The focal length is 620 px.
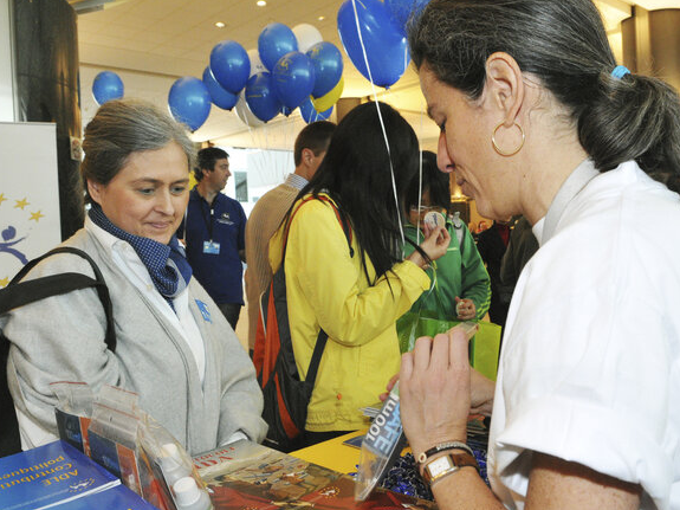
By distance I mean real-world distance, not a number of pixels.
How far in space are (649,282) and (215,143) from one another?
54.8 feet

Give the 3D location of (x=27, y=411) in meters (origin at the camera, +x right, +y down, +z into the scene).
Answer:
(-0.61, 0.31, 1.24)

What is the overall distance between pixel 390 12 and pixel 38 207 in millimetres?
1766

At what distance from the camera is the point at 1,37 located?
124 inches

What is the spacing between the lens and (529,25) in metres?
0.75

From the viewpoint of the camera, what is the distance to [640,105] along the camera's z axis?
30.0 inches

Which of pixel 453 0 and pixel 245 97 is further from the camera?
pixel 245 97

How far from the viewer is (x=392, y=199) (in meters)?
1.94

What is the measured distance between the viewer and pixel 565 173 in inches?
31.0

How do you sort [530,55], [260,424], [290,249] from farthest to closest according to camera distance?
[290,249]
[260,424]
[530,55]

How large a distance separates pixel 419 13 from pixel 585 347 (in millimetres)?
601

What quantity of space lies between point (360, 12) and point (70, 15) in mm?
1836

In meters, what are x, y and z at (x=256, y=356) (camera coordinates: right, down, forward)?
(-0.30, 0.36, 2.24)

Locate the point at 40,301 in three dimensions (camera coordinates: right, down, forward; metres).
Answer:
(-0.60, 0.09, 1.28)

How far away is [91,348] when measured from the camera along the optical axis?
1.29 m

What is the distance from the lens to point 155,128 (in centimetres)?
159

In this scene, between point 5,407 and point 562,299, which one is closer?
point 562,299

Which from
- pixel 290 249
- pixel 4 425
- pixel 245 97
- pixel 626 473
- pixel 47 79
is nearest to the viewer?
pixel 626 473

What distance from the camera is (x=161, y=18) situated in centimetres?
793

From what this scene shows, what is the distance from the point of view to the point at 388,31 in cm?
266

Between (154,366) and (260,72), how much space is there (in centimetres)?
386

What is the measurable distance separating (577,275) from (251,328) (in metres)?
4.96
